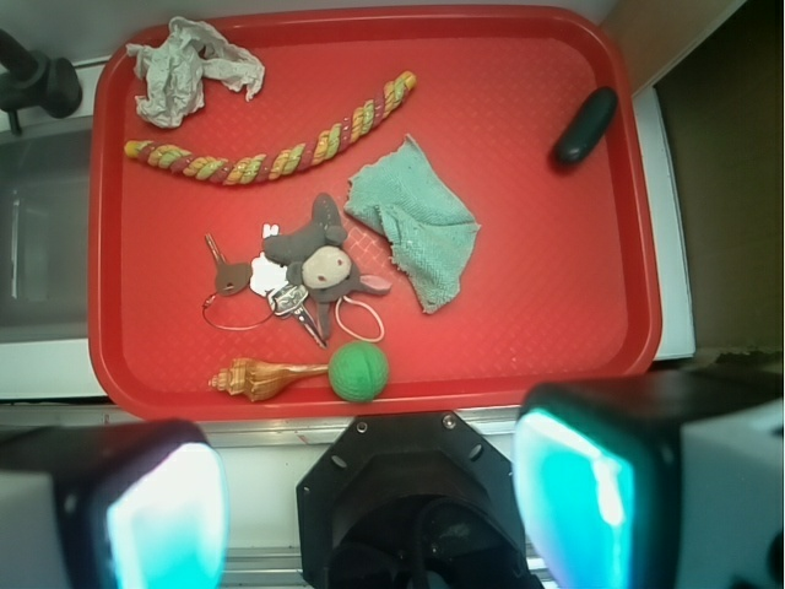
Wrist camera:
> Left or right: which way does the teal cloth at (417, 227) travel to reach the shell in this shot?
left
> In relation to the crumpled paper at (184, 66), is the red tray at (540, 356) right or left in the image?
right
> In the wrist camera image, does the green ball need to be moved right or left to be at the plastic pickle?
right
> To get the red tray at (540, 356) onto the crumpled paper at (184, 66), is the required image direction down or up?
up
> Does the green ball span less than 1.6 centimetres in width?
no
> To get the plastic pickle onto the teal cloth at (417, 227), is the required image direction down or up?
down
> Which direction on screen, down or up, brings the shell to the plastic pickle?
up
